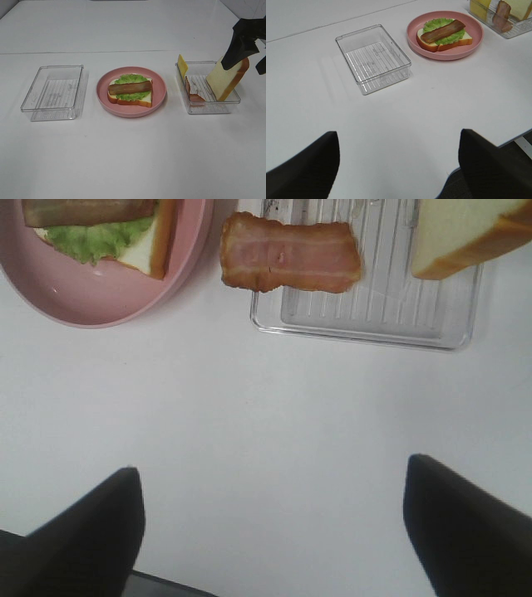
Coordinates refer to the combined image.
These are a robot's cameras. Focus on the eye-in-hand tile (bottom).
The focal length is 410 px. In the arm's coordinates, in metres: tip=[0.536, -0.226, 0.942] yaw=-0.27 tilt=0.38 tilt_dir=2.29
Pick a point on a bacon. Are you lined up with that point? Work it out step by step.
Bacon: pixel (291, 256)
Spot straight below the gripper: (344, 385)
Offset right in the image ≈ -0.036 m
Offset up in the image ≈ 0.090 m
Image right, in the arm's axes = (cos(yaw), sin(yaw)) = (cos(-0.27), sin(-0.27)) = (0.964, -0.267)
Image up, in the arm's axes = (-sin(yaw), cos(yaw)) = (0.267, 0.964)
Move = offset right × image right + offset up × image up = -0.036 × (0.964, -0.267) + 0.090 × (0.267, 0.964) = (-0.011, 0.096) m
New position = tip + move = (0.536, -0.226) + (-0.011, 0.096) = (0.525, -0.130) m
Length of the move = √((-0.011)² + 0.096²) = 0.097 m
Lined up (within 0.02 m)? 0.097 ≥ 0.02, so no
